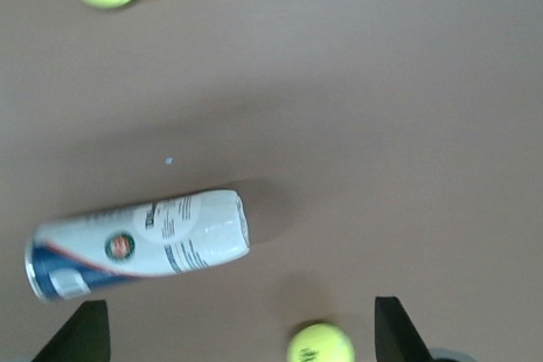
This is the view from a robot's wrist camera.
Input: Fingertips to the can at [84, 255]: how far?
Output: 12.8 inches.
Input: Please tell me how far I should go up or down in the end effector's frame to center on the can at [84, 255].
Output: 3.2 inches down.
